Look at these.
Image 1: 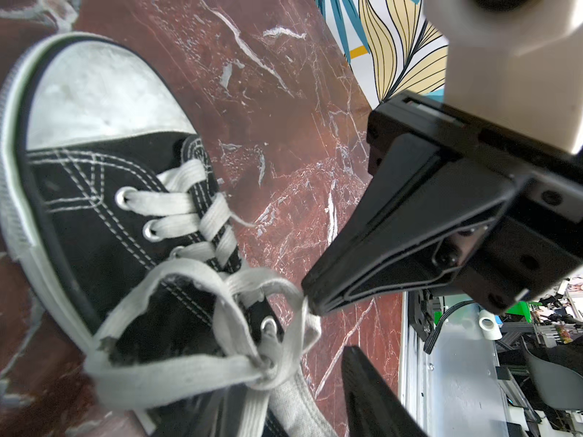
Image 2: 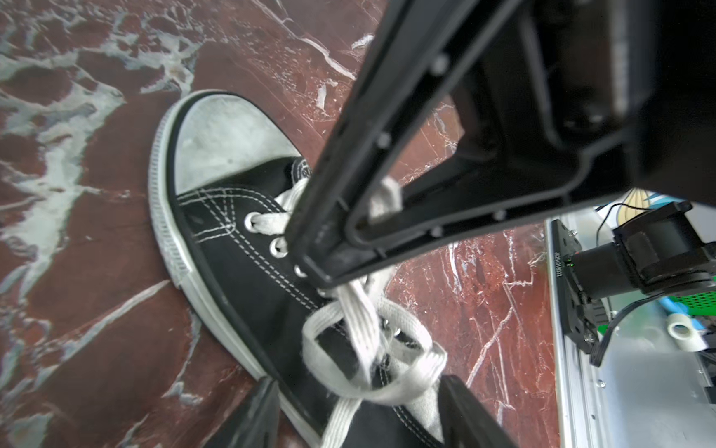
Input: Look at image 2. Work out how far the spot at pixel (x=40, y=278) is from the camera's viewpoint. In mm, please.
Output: Approx. 114 mm.
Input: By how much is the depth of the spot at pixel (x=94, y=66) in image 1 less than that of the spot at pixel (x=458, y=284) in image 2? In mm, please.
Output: 163 mm.
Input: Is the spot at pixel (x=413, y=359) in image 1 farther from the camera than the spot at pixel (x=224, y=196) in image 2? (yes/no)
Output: Yes.
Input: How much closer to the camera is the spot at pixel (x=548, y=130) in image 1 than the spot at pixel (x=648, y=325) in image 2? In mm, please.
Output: 439 mm.
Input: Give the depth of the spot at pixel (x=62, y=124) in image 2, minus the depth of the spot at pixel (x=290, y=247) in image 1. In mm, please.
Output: -86 mm.
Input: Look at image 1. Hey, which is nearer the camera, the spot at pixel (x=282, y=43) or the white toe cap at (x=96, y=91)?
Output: The white toe cap at (x=96, y=91).
